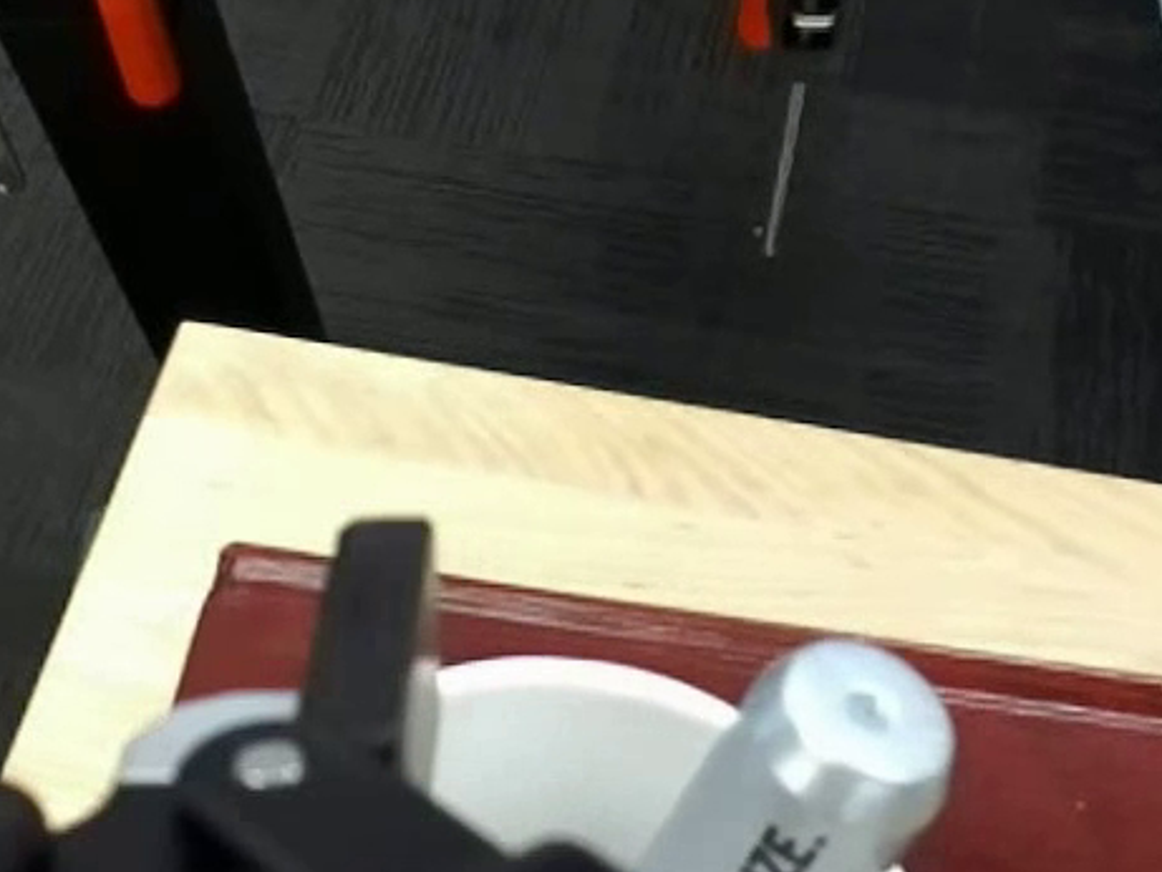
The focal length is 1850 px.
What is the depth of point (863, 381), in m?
1.396
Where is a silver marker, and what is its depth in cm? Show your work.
Pixel: (795, 817)
Endpoints: (723, 736), (898, 859)
Size in pixels = √((898 - 723)² + (859 - 736)²) = 214 px
Actual size ≈ 2.0 cm
Distance from the camera = focal length × actual size / size in pixels = 1850 × 2.0 / 214 = 17.3 cm
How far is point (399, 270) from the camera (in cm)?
145.9
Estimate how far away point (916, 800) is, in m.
0.172
